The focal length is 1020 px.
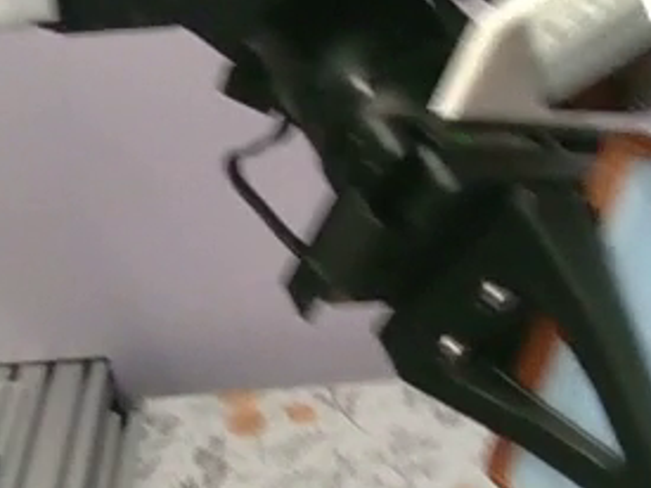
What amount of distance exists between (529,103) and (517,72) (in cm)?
1.2

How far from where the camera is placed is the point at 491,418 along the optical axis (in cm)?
27.1

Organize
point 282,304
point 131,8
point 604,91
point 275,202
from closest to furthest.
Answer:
point 604,91, point 131,8, point 275,202, point 282,304

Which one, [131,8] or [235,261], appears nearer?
[131,8]

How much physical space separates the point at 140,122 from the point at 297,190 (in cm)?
11.9

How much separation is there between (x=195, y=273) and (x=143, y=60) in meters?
0.170

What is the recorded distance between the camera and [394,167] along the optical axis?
25.3 cm

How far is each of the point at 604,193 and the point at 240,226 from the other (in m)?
0.487

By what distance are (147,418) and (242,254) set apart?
0.138 meters

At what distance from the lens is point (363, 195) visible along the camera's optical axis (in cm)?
25.9

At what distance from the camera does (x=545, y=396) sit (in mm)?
272

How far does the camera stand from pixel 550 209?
0.838 ft

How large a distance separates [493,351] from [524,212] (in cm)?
4.3

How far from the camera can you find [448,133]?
260 millimetres

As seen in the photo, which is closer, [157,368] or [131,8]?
[131,8]

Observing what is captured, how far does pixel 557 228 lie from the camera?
0.254 m

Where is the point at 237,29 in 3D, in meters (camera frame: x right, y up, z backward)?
(-0.027, 0.064, -0.305)

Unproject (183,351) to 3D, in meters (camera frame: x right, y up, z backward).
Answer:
(-0.112, -0.084, -0.788)

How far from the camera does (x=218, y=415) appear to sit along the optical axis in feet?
2.393

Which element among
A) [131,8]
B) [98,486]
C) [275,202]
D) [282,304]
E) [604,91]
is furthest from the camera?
[282,304]

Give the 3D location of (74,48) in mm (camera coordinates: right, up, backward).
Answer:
(-165, 128, -656)

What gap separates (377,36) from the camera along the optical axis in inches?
12.27
